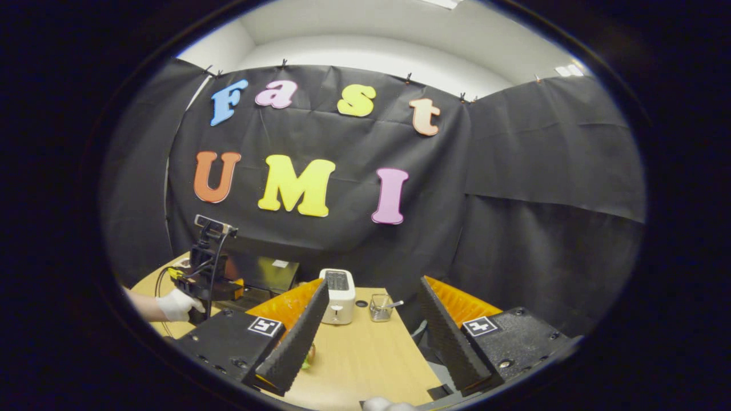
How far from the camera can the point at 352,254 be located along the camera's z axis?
84.6cm

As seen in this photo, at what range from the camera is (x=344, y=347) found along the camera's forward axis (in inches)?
15.31

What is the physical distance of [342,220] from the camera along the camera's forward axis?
832mm

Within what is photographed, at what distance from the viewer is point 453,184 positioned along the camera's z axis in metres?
0.928

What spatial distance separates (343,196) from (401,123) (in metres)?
0.539

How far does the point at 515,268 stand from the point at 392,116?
1.030 m

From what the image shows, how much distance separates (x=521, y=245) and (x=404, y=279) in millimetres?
620

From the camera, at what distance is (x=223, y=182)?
0.723 m

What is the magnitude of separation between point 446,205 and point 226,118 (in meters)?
1.366

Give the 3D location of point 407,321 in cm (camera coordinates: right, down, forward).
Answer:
(24.7, 77.6, 90.8)

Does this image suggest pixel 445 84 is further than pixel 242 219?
Yes

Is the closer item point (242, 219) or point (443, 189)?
point (242, 219)

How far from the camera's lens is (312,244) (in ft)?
2.654

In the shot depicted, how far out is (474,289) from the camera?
2.368 feet

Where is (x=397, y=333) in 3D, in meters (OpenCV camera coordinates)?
(0.100, 0.467, 0.473)

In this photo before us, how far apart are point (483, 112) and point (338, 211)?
1126 millimetres

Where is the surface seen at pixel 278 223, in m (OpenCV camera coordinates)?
(-0.411, 0.074, 0.789)

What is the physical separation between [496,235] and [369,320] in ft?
2.267

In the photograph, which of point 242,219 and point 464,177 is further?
point 464,177

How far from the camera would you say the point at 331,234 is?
2.697 ft

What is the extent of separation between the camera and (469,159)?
0.944 m
